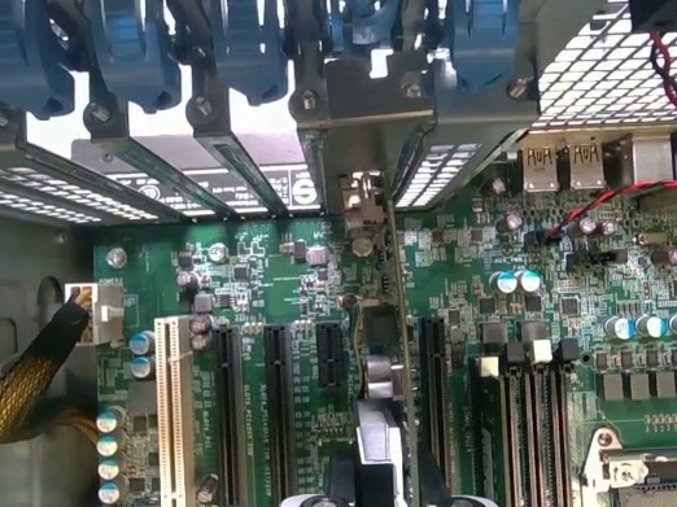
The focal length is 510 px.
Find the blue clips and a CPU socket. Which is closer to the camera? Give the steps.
Blue clips: at (136, 46), depth ~ 8.6 cm
CPU socket: at (667, 501), depth ~ 20.1 cm
Depths: 8.6 < 20.1
Closer to the camera: blue clips
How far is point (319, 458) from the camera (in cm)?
20.5
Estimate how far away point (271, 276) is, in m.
0.208
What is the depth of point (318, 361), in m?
0.201
